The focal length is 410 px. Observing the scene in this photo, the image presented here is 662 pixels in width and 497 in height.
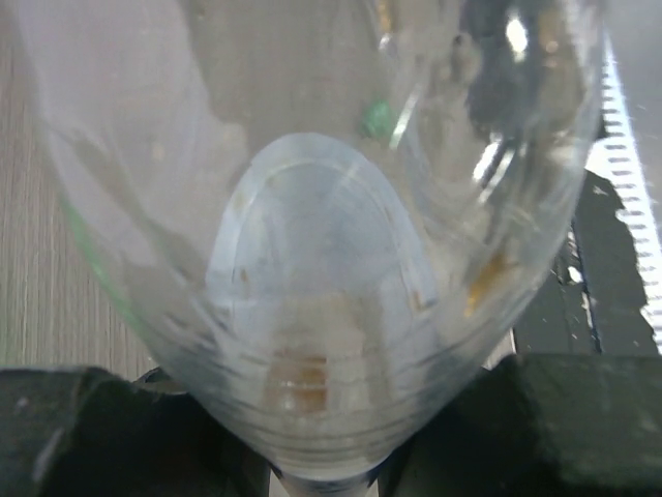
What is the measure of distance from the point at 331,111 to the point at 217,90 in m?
0.08

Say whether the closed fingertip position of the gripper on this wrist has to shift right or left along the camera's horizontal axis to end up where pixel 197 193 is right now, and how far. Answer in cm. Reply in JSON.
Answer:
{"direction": "left", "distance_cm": 8.9}

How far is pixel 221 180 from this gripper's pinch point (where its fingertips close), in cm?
16.4

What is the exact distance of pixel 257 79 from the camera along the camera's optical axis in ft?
0.93

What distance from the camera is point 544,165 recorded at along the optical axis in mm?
306

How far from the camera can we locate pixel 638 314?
0.966 ft

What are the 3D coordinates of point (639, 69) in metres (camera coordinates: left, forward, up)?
(-0.262, 0.342, 0.154)

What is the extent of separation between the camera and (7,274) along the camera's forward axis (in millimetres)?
270

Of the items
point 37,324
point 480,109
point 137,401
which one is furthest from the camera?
point 480,109

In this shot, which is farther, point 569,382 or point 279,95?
point 279,95

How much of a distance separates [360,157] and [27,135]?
0.24m

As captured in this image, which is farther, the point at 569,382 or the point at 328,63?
the point at 328,63

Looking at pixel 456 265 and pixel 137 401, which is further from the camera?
pixel 456 265

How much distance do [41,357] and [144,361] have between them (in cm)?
6.5

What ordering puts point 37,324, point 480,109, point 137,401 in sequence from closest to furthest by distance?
point 137,401 → point 37,324 → point 480,109

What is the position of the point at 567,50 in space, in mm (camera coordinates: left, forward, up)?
(-185, 316, 158)

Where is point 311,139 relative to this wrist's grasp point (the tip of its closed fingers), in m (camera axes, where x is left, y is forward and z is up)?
(0.011, 0.140, 0.098)

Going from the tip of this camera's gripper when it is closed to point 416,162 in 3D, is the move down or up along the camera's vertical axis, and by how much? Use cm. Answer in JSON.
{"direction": "up", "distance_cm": 8.2}

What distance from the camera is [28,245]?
0.28 meters

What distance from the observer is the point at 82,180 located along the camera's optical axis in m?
0.28

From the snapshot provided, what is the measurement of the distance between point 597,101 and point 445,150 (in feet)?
0.48

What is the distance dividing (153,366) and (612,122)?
15.60 inches

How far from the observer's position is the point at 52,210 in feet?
0.92

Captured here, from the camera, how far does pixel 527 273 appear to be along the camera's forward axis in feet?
0.94

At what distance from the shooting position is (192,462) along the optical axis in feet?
0.10

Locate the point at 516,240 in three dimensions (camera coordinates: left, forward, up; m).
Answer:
(-0.135, 0.295, 0.007)

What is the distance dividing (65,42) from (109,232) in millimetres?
140
